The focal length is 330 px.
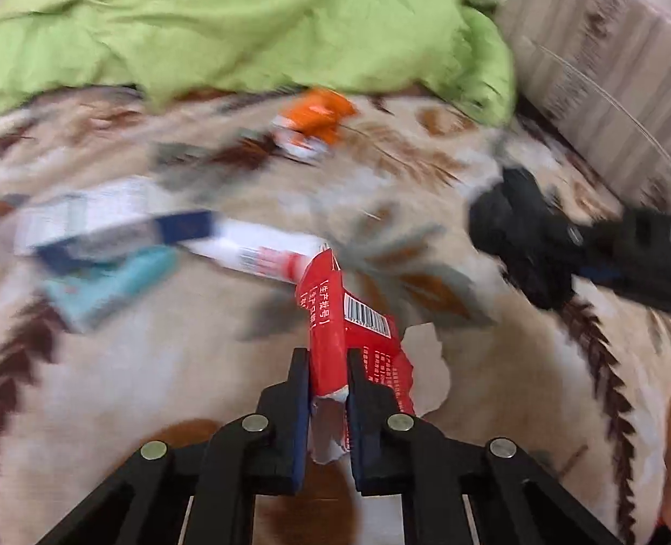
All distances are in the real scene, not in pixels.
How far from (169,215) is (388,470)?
0.14 meters

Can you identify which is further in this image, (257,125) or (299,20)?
(299,20)

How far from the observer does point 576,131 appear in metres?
0.48

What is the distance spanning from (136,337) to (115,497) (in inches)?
4.72

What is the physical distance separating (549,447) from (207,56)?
1.697 feet

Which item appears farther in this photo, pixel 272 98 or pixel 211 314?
pixel 272 98

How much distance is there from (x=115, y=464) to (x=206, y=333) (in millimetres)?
84

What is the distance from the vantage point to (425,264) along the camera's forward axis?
0.23m

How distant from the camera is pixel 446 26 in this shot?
18.11 inches

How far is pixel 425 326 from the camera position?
0.19m

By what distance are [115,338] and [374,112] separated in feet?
1.38

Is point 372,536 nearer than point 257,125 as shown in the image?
Yes

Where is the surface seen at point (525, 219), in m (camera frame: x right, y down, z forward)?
(0.091, -0.025, 0.139)

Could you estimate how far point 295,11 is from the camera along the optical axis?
0.38m

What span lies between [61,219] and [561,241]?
0.24 meters

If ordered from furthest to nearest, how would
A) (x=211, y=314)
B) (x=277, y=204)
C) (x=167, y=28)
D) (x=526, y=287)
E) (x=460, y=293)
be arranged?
(x=167, y=28) → (x=277, y=204) → (x=460, y=293) → (x=211, y=314) → (x=526, y=287)

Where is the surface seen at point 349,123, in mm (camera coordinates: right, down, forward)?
(18, -185, 381)

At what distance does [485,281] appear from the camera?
0.23 metres

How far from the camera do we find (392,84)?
1.602 feet

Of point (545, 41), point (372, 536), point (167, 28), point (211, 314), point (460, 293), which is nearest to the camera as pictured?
point (372, 536)

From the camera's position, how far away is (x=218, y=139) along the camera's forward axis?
296 mm

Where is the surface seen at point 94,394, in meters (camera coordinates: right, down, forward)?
(-0.117, 0.060, 0.122)

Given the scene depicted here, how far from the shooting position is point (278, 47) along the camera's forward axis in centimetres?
40.9
